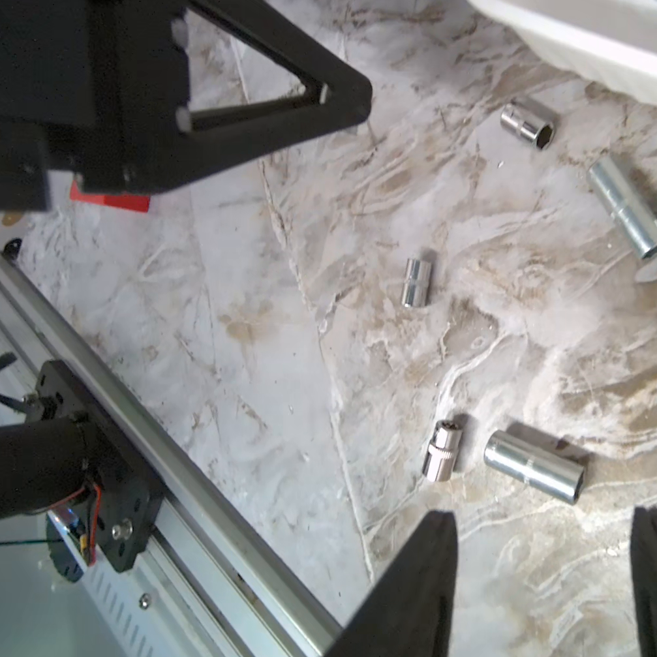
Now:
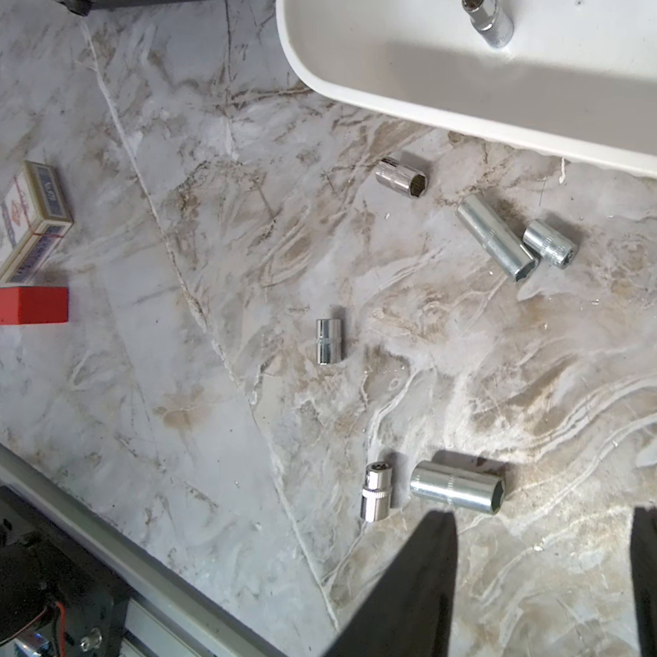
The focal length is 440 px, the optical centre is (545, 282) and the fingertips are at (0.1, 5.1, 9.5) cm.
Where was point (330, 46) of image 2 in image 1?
out of view
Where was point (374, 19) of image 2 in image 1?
out of view
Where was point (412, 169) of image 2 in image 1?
[541, 118]
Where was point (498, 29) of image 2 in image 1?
out of view
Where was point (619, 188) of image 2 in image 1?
out of view
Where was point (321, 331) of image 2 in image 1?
[410, 272]
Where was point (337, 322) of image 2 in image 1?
[428, 266]
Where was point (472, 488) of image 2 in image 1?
[553, 471]
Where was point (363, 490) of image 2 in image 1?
[429, 445]
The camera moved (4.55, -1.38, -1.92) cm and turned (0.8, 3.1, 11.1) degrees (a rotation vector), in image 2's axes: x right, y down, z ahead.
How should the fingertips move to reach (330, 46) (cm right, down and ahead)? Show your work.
In image 1: out of view, so can't triangulate
Depth by eye ≈ 21.9 cm
Right of the camera ≈ -10.7 cm
Down from the camera ≈ -10.9 cm
From the fingertips = (right, down, depth) − fingertips = (-10.7, -10.9, 21.9) − (0.1, 5.1, 9.5) = (-10.8, -16.0, 12.4) cm
Between the fingers? no
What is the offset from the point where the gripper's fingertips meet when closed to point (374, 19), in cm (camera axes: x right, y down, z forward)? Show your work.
In image 1: out of view, so can't triangulate
Depth by eye ≈ 24.7 cm
Right of the camera ≈ -9.6 cm
Down from the camera ≈ -13.8 cm
From the fingertips = (right, down, depth) − fingertips = (-9.6, -13.8, 24.7) − (0.1, 5.1, 9.5) = (-9.7, -18.9, 15.2) cm
Between the fingers? no
